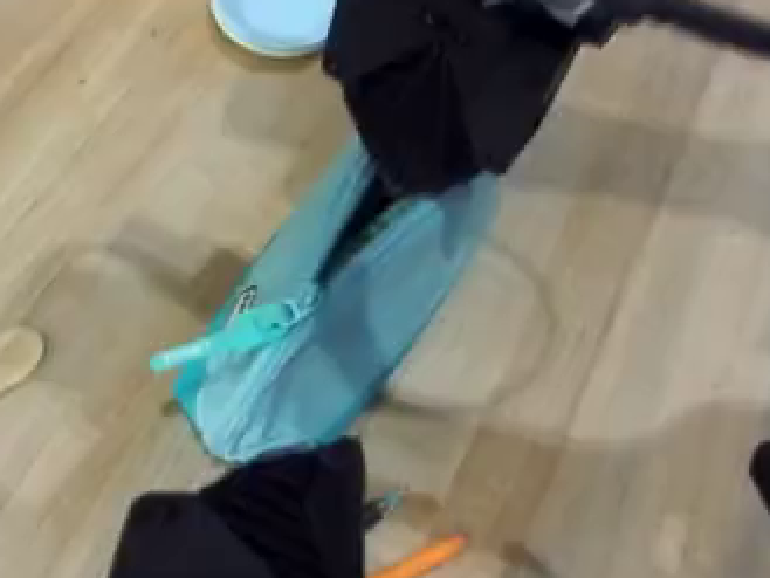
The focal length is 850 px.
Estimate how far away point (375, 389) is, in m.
0.42
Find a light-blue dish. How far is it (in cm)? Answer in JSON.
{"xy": [275, 5], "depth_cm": 51.3}
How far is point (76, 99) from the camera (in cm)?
47.9
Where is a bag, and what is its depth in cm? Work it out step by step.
Pixel: (326, 319)
Edges: (202, 446), (432, 194)
Apparent span = √((432 − 202)² + (446 − 194)²) = 341 px
Physical span ≈ 15.0 cm
Depth = focal length × physical span / apparent span = 850 × 15.0 / 341 = 37.4 cm
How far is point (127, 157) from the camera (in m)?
0.47
